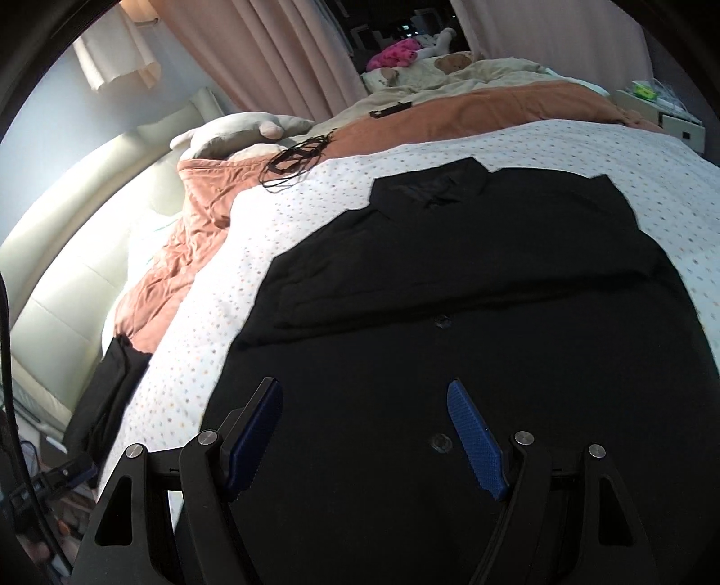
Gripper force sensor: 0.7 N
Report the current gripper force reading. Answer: 0.7 N
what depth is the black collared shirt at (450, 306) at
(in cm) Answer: 24.2 centimetres or so.
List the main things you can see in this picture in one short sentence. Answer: A black collared shirt, a bed with patterned and orange-pink covers, plush toys, a coiled black cable, curtains and a gripper with blue pads are in view.
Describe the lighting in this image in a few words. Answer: Bright indoor light, dark window behind
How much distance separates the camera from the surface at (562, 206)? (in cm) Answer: The camera is 25.5 centimetres from the surface at (562, 206).
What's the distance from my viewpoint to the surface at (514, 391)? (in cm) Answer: Maybe 17.0 centimetres.
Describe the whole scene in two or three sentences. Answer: A black collared shirt is laid out on a white spotted cover on a bed, with the jaws of a gripper above it. Behind it are orange-pink and beige bedding, a coiled black cable and some plush toys. Pink curtains hang around a dark window at the back of the room.
